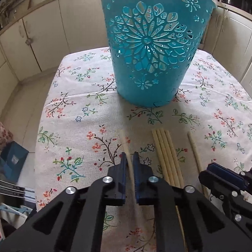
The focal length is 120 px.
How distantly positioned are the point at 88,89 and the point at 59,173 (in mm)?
141

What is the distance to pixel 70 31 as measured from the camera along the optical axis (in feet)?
2.206

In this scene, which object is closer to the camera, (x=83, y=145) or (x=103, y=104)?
(x=83, y=145)

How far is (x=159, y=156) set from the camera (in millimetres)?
130

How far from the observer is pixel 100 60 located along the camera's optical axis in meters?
0.244

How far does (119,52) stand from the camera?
11.0cm

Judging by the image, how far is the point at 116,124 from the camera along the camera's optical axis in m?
0.155

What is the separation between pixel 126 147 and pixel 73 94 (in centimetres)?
12.9

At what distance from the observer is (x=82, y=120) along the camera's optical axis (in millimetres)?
157

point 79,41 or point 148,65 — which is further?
point 79,41

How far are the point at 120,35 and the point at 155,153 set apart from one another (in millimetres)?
133

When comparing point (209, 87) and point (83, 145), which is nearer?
point (83, 145)

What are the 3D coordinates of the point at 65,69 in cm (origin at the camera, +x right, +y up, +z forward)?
(-13.9, 13.0, 22.8)

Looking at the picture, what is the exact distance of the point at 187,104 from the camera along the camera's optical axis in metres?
0.175

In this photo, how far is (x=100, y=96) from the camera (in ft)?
0.597

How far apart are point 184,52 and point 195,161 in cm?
12.6

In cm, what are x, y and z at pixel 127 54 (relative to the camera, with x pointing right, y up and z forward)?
(0.2, 7.3, 10.6)
